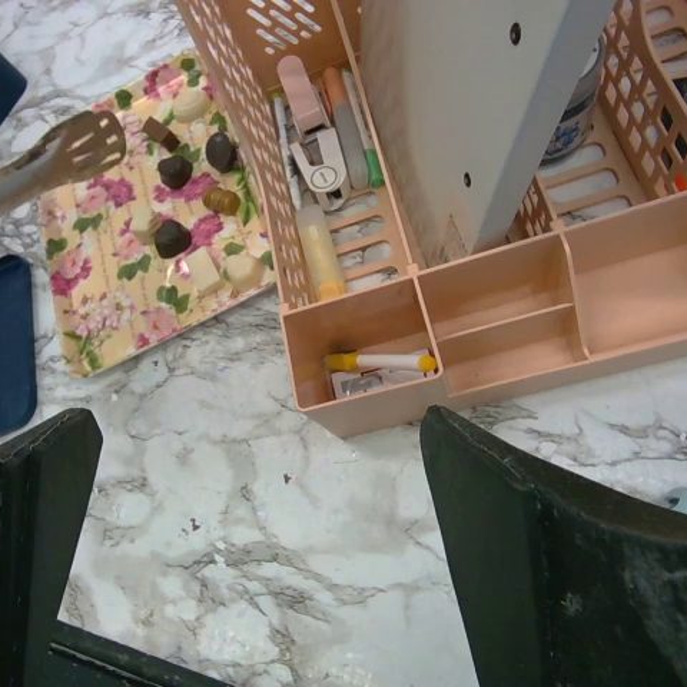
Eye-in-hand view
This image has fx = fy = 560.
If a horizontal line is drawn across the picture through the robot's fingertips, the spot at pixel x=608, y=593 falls below it.
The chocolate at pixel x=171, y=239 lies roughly 36 cm from the fingertips.
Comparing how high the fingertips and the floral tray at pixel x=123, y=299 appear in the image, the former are lower.
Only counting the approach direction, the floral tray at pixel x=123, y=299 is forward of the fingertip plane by 28 cm.
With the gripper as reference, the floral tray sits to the left.
